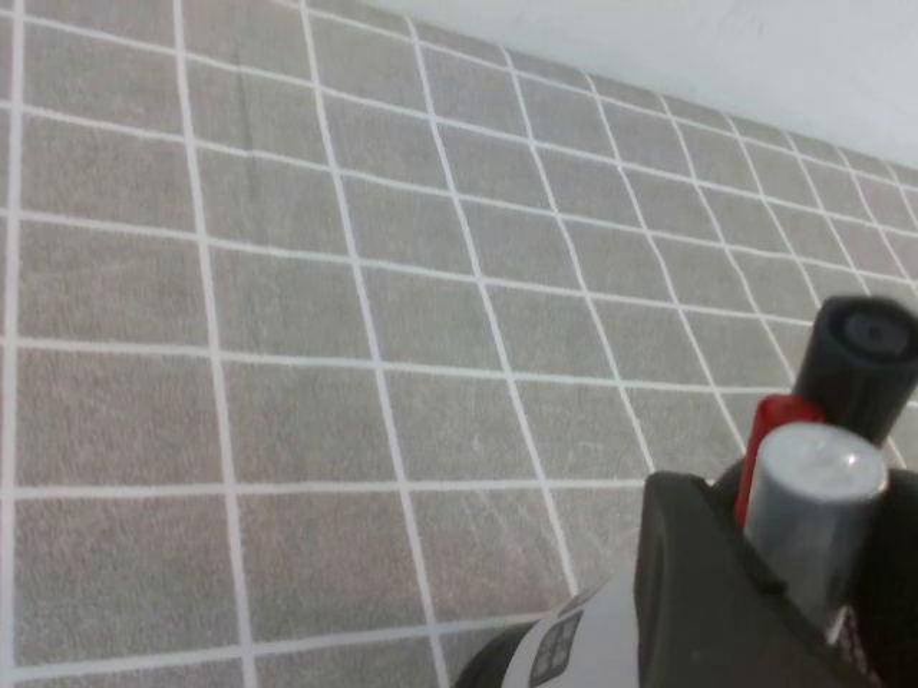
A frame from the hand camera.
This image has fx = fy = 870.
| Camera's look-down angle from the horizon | 45° |
